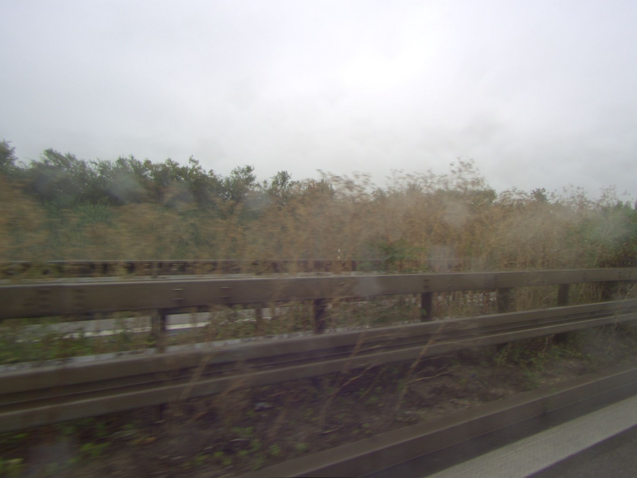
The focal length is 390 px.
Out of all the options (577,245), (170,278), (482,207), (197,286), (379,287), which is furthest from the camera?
(577,245)

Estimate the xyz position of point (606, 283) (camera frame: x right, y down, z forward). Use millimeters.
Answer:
(4387, 641, 6005)

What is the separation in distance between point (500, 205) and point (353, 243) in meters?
2.34

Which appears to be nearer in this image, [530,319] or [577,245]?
[530,319]

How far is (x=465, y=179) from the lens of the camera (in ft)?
15.4

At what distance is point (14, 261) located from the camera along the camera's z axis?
8.60ft

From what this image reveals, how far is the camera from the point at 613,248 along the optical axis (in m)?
6.19

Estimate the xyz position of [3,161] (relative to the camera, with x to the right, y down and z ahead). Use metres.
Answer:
(-19.20, -4.54, 23.70)

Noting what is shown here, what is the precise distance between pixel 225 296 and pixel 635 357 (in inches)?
213

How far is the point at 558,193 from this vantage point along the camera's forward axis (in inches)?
224

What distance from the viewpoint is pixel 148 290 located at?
258 cm

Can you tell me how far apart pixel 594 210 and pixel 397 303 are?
486cm

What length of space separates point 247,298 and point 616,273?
5899 millimetres

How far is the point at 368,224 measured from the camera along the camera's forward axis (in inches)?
175

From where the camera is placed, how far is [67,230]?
317 cm

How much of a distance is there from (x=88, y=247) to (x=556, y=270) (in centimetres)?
533

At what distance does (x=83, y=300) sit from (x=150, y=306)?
0.40 m

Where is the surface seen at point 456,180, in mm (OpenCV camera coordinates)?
(1733, -705, 4938)

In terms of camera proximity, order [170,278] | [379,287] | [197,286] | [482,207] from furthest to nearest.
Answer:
[482,207] → [379,287] → [170,278] → [197,286]

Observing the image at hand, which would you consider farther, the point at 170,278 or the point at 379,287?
the point at 379,287

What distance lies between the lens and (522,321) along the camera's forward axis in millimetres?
4519

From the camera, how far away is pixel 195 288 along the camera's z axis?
2.77 meters

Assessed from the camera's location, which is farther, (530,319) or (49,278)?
(530,319)
